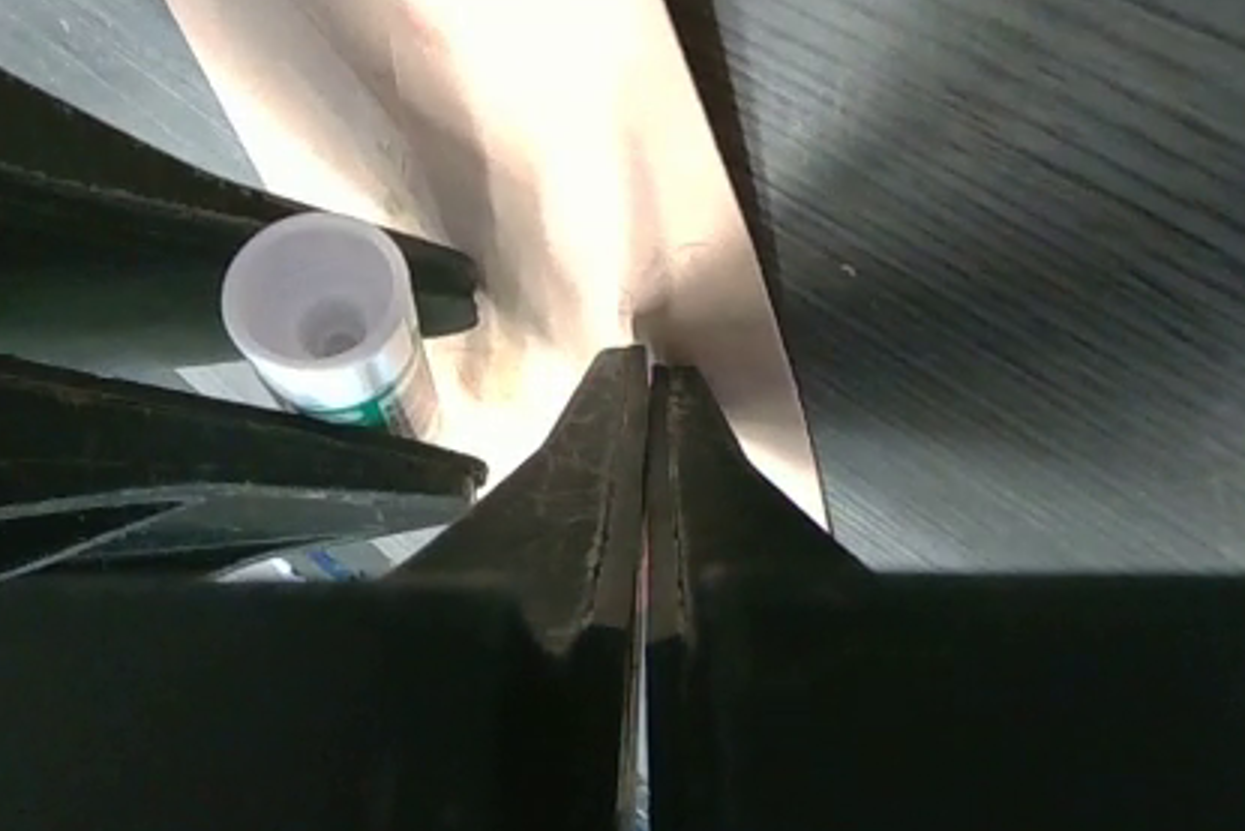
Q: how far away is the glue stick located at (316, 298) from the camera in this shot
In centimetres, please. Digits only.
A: 12.6
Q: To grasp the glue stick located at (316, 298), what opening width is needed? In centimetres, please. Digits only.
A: 1.8
